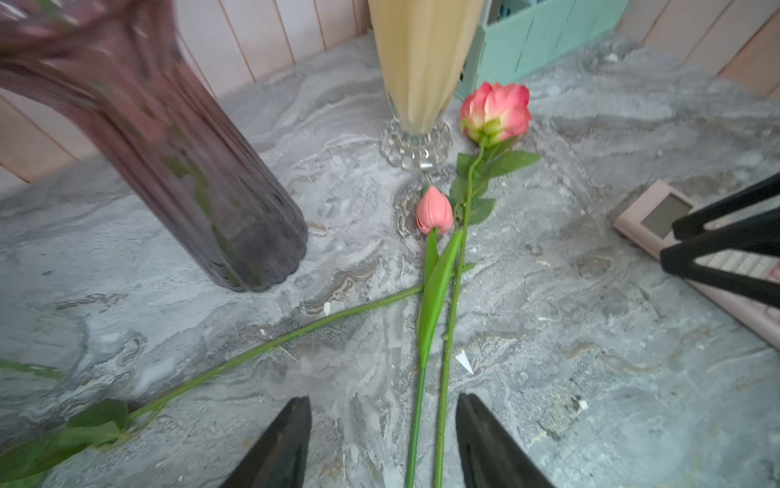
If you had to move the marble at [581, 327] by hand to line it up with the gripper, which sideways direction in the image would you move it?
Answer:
Left.
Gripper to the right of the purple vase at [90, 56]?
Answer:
Yes.
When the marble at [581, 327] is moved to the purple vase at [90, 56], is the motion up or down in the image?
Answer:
Up.
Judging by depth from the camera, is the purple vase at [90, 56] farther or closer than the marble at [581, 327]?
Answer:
Closer.
